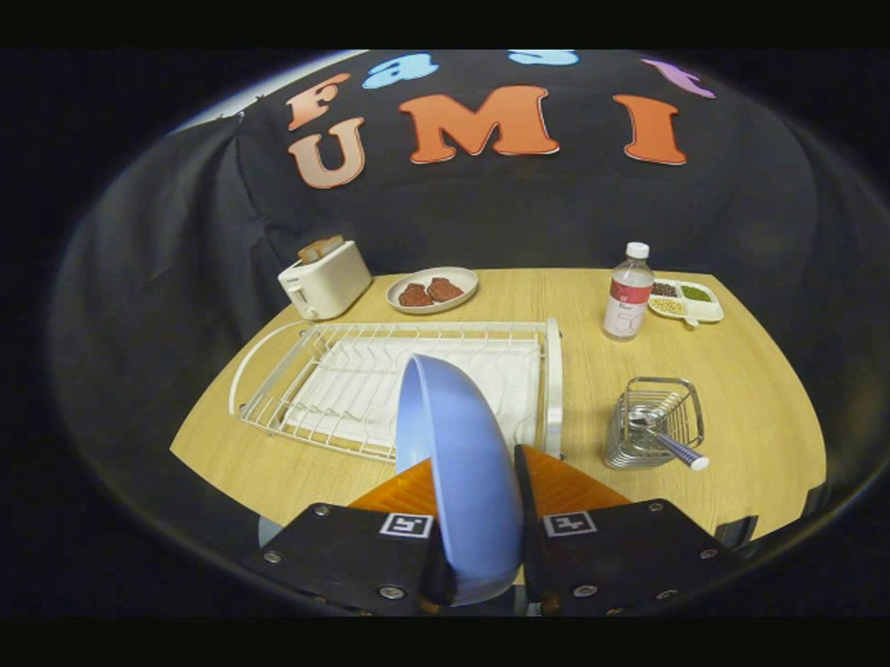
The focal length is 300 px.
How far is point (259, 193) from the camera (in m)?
0.650
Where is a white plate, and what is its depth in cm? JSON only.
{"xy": [461, 276], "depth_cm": 66.0}
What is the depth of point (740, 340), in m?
0.403
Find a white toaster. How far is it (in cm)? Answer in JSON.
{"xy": [325, 283], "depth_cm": 55.2}
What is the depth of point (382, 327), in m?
0.485
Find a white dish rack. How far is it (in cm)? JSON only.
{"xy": [321, 401], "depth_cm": 44.1}
